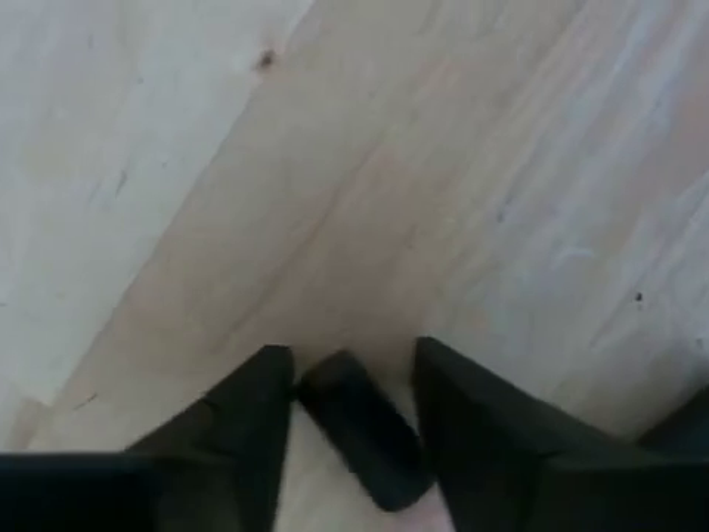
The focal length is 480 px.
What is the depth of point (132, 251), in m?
0.092
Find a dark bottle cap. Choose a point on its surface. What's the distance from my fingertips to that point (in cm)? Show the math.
Where the fingertips would meet: pixel (349, 354), depth ≈ 11.0 cm
Dark bottle cap: pixel (364, 430), depth ≈ 9.1 cm
Forward = object depth - fingertip depth = 9.1 - 11.0 = -1.9 cm
Right of the fingertips ≈ 0.1 cm
Down from the fingertips ≈ 1.1 cm
Distance = √(forward² + right² + down²) = √((-1.9)² + 0.1² + 1.1²) = 2.2 cm
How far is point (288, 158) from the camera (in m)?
0.088
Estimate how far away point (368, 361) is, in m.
0.096
